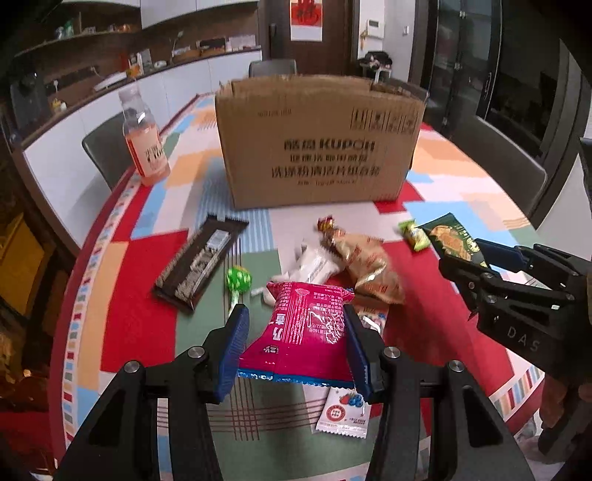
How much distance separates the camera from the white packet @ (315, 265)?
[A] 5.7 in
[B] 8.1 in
B

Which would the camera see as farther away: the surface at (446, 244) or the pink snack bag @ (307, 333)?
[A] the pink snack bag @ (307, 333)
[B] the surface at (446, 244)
B

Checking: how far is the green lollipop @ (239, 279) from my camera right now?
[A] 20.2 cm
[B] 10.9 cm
A

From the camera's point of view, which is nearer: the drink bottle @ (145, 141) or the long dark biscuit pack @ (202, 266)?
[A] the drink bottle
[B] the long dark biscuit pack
B

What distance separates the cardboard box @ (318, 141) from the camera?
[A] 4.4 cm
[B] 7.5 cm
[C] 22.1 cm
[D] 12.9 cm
C

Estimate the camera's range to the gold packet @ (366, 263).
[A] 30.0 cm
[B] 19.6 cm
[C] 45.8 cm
B

